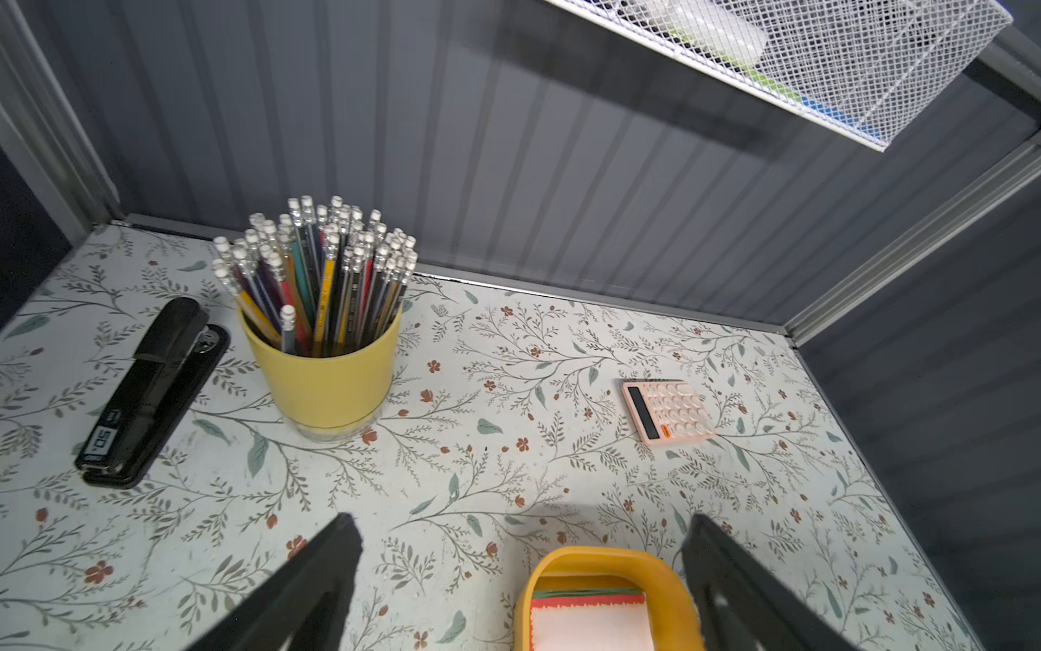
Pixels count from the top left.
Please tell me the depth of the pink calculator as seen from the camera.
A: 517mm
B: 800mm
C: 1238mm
A
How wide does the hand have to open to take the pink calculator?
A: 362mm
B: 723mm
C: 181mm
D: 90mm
D
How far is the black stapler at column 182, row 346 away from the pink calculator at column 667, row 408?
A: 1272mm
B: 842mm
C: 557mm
C
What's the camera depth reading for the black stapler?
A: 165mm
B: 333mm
B
